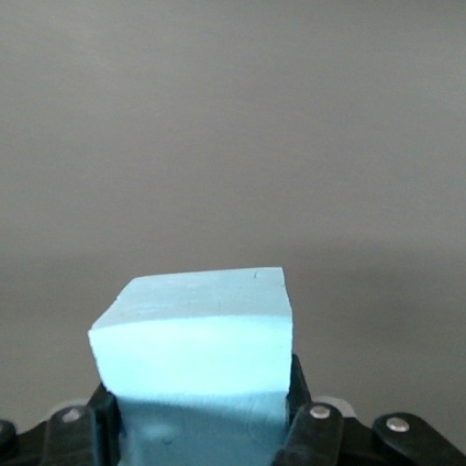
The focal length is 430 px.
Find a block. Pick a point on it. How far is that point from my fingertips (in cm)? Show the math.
Where the fingertips would meet: at (208, 394), depth ≈ 16.4 cm
Block: at (191, 346), depth ≈ 12.6 cm
Ahead = object depth − fingertip depth = 12.6 − 16.4 = -3.8 cm
Right of the fingertips ≈ -0.3 cm
Down from the fingertips ≈ -2.9 cm
Straight-line distance = √(ahead² + right² + down²) = √((-3.8)² + (-0.3)² + (-2.9)²) = 4.8 cm
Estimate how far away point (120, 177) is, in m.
0.413
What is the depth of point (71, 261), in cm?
43.1
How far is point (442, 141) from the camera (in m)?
0.402
